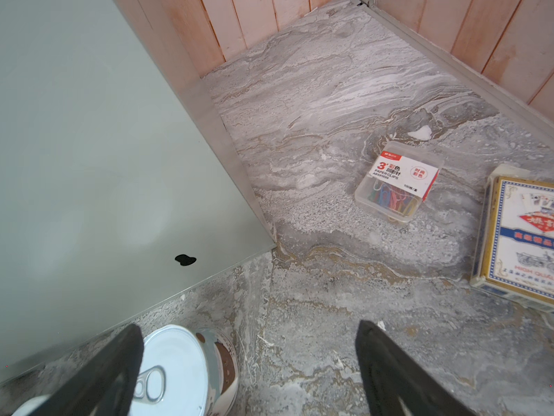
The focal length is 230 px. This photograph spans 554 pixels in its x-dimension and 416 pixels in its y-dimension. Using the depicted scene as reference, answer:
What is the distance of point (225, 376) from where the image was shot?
0.606 feet

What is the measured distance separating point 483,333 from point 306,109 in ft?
0.914

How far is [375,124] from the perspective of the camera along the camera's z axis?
0.294 metres

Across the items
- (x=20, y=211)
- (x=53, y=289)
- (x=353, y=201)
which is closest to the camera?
(x=20, y=211)

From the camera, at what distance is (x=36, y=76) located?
6.6 centimetres

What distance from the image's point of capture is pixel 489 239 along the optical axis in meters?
0.204

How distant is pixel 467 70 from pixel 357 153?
0.692ft

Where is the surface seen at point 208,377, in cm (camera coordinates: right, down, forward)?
(-4.9, 11.3, 16.2)

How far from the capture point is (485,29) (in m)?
0.326

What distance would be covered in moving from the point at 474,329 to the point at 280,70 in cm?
37.7

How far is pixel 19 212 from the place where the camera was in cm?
9.8

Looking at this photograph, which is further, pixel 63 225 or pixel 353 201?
pixel 353 201

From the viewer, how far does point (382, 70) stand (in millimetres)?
329

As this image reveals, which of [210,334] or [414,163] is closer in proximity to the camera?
[210,334]

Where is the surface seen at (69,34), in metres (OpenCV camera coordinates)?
(-0.065, -0.051, 0.063)

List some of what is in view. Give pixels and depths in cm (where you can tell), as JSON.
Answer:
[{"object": "paper-clip box", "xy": [396, 184], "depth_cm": 22.8}, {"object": "card box", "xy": [536, 237]}]

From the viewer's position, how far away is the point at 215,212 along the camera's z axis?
162mm

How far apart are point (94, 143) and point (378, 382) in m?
0.140
